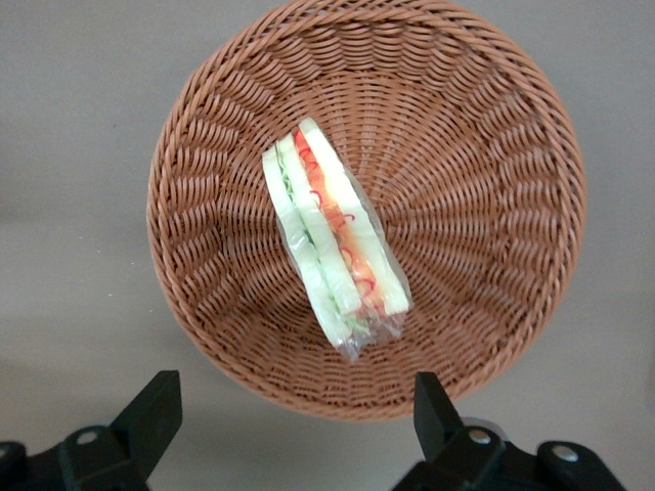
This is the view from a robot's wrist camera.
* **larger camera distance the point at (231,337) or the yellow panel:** Yellow panel not visible
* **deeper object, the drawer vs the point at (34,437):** Not visible
* **distance from camera to the point at (330,243):** 22.3 cm
